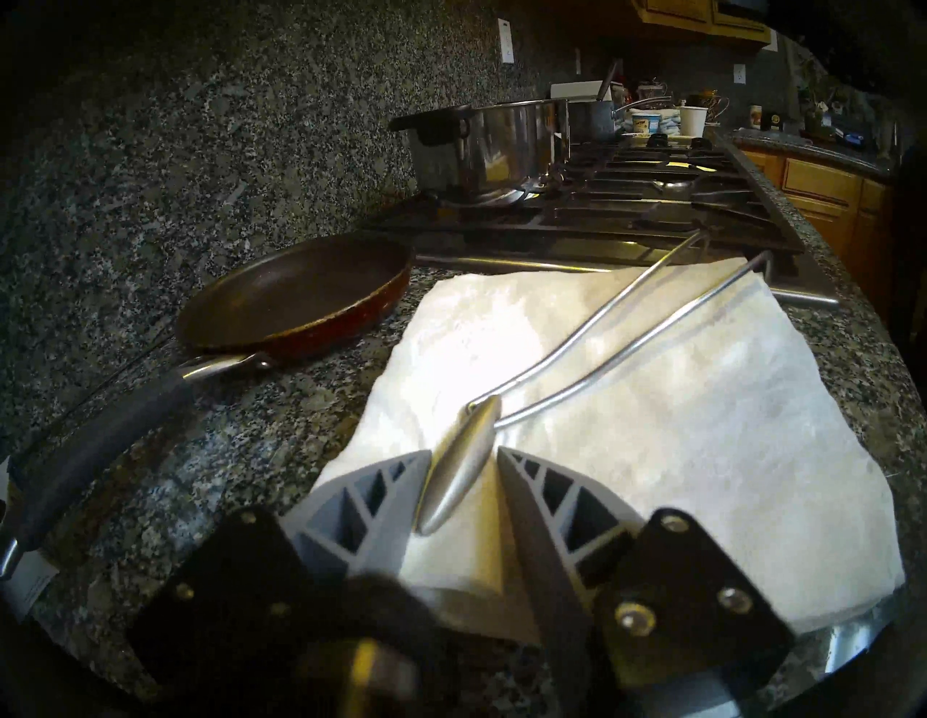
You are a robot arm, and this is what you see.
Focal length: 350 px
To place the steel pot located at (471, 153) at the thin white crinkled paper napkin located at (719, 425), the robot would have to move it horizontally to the right in the image.
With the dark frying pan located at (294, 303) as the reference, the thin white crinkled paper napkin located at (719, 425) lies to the right in the picture.
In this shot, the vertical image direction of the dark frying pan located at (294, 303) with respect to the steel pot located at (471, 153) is down.
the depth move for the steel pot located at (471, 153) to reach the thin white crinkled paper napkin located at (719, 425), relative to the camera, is closer
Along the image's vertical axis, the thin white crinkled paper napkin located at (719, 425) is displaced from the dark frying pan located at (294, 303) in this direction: down.
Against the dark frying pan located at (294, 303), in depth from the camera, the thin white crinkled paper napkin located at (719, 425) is closer.
